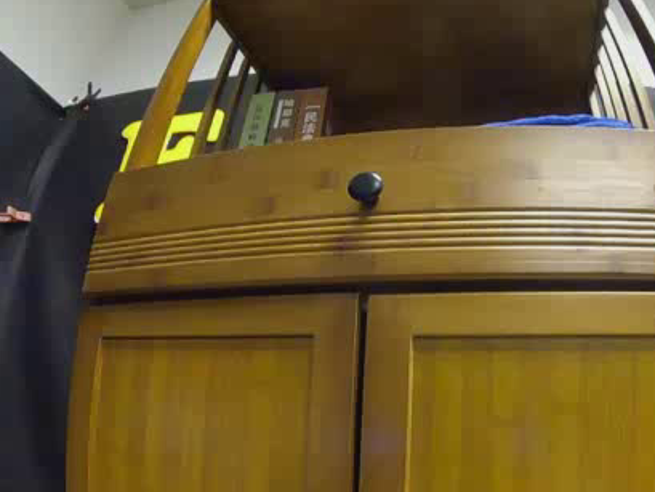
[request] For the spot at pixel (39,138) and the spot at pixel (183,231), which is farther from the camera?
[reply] the spot at pixel (39,138)
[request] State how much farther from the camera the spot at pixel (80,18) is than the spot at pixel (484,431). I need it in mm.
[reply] roughly 1521 millimeters
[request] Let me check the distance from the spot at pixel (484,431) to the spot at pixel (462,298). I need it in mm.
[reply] roughly 104 millimeters
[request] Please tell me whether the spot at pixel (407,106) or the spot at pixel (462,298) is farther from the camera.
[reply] the spot at pixel (407,106)
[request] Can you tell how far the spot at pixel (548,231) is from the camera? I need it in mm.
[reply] roughly 345 millimeters
